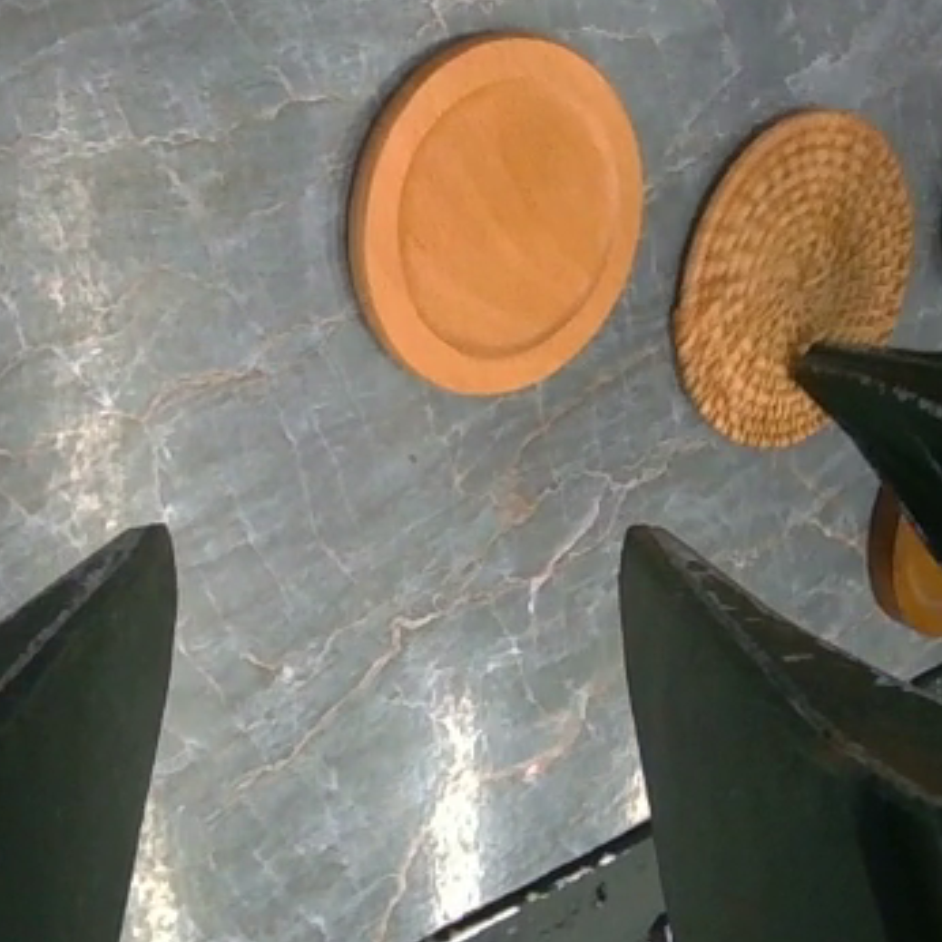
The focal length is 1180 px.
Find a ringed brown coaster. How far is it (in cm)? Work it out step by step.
Position in the image: (796, 268)
Edges: (740, 439), (849, 113)
Size in the image = √((849 − 740)² + (439 − 113)²) = 344 px
Actual size ≈ 10.5 cm
Depth = focal length × actual size ÷ size in the image = 1180 × 10.5 ÷ 344 = 36.0 cm
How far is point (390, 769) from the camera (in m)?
0.33
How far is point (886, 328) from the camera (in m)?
0.40
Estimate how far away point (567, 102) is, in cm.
29.6
